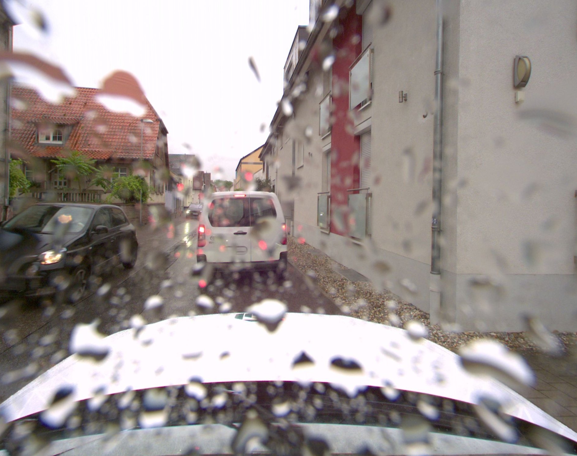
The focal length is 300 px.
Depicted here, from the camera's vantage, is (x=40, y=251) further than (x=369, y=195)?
No

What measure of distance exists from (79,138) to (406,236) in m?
20.7

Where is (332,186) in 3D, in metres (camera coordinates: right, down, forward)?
(1.19, -1.19, 8.52)

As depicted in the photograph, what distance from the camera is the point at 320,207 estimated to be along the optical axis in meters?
9.56

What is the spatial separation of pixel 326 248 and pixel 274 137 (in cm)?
1276

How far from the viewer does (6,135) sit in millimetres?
7726

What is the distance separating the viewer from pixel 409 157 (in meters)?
4.80

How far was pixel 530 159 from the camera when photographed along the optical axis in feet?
13.4

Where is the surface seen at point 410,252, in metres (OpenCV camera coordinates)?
(1.83, 0.35, 4.89)

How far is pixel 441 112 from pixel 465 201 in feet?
3.91

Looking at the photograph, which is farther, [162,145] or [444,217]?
[162,145]

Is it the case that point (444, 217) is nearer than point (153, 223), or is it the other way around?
point (444, 217)

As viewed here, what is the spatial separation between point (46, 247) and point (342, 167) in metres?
6.44

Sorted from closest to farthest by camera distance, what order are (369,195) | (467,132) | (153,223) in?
(467,132) → (369,195) → (153,223)

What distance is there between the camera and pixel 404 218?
5.01m

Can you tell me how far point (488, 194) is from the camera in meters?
4.00

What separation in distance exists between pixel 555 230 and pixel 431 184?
158 cm

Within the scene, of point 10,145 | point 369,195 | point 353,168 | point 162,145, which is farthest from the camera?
point 162,145

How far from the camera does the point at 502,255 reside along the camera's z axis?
4072 millimetres

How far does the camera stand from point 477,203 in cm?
400

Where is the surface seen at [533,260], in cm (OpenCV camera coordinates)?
(303, 38, 417)

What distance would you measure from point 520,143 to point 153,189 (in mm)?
17536

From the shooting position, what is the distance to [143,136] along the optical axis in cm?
1886
